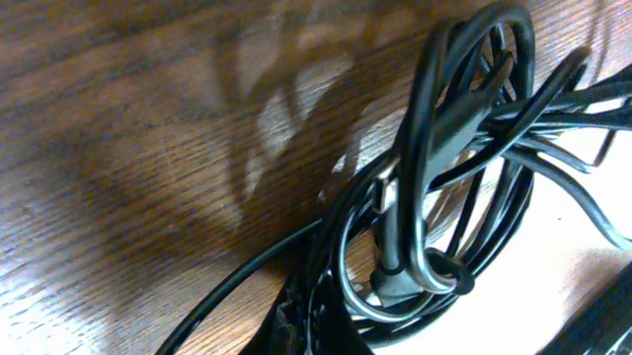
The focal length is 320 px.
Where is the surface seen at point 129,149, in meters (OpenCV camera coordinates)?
(-0.036, -0.006, 0.061)

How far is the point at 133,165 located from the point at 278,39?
38mm

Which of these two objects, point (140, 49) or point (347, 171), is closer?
point (140, 49)

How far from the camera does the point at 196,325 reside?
83 millimetres

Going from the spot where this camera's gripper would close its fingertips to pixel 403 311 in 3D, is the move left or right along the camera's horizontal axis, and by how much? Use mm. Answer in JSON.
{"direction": "right", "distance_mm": 31}

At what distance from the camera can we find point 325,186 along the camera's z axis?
0.288 ft

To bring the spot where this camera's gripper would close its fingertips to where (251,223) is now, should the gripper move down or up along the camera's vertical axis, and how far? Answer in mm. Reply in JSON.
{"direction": "up", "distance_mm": 22}

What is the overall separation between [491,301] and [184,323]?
0.550 feet

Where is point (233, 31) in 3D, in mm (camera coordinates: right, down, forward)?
(-16, -28, 61)

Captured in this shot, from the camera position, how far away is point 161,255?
0.072 meters

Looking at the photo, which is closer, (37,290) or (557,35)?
(37,290)

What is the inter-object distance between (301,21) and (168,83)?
30 mm

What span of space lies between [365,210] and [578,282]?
0.888 ft

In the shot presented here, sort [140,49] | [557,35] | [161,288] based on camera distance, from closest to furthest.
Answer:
[140,49]
[161,288]
[557,35]

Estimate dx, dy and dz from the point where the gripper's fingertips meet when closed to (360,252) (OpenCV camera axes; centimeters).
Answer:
(1.5, -0.9, 0.9)

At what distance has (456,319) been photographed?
6.55 inches

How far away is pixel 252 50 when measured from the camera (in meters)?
0.065

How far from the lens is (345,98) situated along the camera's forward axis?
80mm

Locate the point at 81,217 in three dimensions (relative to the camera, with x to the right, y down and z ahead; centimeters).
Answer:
(-4.5, 0.8, 6.1)

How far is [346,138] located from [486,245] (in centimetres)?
8.2

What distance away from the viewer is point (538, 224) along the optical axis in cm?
17.0

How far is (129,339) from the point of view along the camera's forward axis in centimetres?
7.7

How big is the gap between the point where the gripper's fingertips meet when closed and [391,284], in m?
0.027

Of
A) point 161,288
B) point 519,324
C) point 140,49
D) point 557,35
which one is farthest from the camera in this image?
point 519,324

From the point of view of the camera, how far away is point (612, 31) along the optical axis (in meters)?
0.129

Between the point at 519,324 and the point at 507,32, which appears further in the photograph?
the point at 519,324

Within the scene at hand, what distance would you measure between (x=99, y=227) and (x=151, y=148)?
0.063 feet
